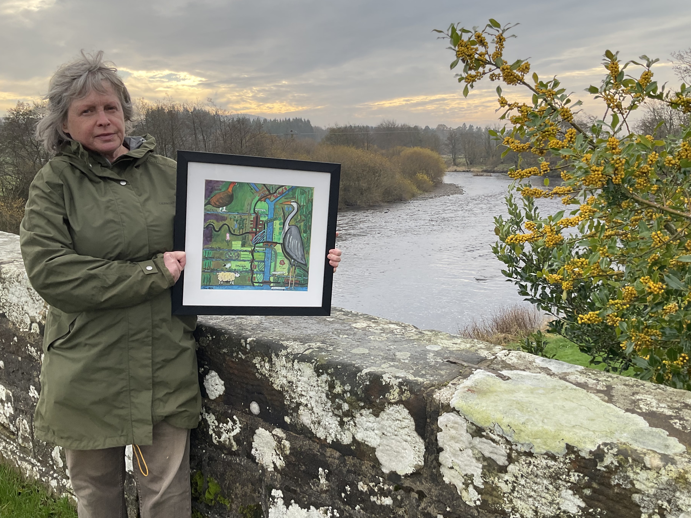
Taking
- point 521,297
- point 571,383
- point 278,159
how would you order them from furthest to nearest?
point 521,297 > point 278,159 > point 571,383

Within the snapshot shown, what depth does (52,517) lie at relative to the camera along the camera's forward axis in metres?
2.48

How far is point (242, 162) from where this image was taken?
172 centimetres

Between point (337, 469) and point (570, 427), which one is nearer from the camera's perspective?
point (570, 427)

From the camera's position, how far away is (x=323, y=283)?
5.99 feet

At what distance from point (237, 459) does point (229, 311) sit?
543mm

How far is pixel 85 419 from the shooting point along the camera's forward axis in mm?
1700

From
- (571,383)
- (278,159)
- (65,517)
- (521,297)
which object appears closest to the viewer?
(571,383)

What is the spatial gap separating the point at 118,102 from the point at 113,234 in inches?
18.8

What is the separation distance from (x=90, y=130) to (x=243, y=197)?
55cm

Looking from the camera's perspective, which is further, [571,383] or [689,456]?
[571,383]

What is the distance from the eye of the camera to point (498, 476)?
1247 millimetres

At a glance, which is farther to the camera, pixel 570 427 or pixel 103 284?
pixel 103 284

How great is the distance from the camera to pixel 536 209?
4002 millimetres

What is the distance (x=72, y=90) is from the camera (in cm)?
174

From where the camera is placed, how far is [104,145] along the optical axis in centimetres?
179

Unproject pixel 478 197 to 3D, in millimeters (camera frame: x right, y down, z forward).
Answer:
(7953, -3691, 31657)

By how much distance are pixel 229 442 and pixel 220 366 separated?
271 mm

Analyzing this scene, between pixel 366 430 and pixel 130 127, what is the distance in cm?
141

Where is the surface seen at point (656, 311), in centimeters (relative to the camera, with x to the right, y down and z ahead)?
(108, 18, 182)

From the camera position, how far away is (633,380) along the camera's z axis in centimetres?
141

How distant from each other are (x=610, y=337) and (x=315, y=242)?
2751 mm

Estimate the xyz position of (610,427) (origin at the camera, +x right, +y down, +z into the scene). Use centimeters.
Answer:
(59, 37, 116)
